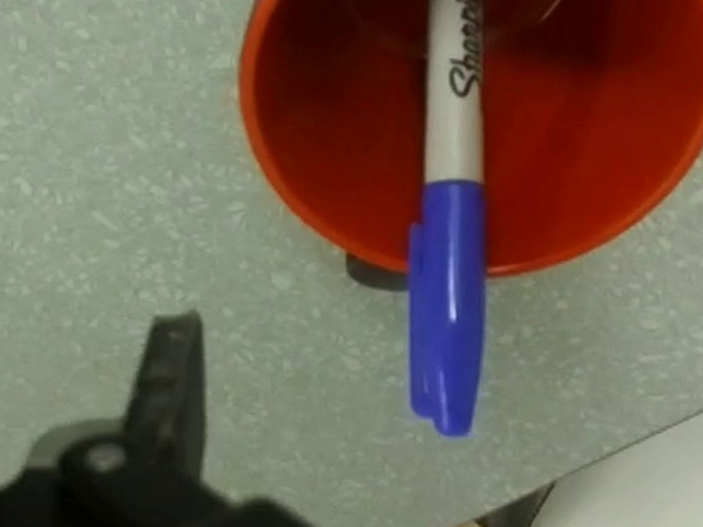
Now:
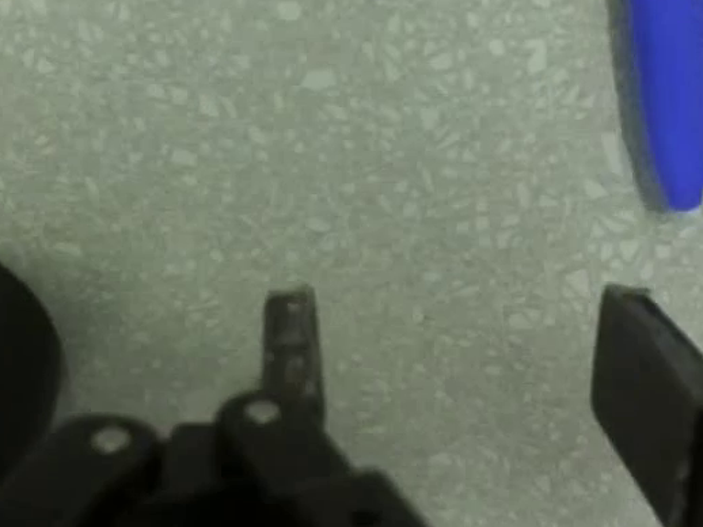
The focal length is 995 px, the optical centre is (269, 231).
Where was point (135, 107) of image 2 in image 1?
out of view
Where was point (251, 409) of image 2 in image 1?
on the gripper
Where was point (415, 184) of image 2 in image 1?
out of view
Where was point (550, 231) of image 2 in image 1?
out of view
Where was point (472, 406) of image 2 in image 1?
out of view
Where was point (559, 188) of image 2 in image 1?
out of view
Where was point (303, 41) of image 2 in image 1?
out of view
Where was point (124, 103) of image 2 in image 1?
out of view
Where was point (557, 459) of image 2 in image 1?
out of view
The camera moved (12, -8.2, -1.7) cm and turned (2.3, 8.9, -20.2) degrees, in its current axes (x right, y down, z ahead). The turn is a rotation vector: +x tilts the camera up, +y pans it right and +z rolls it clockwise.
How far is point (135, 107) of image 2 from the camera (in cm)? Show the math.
Same point in image 1: out of view, so can't triangulate
Depth by eye ≈ 22.8 cm
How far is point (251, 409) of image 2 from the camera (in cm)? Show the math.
Same point in image 1: it moves with the camera, so can't triangulate
Depth by eye ≈ 12.4 cm
